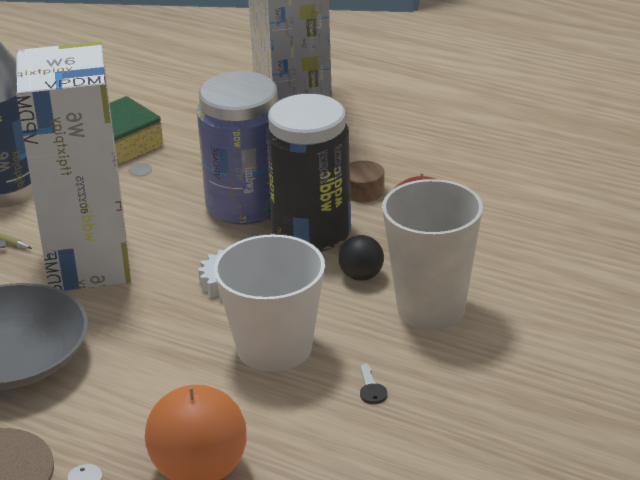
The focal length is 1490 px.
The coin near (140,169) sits 1.46 m from the camera.
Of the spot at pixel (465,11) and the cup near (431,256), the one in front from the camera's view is the cup near (431,256).
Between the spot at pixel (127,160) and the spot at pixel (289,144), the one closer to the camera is the spot at pixel (289,144).
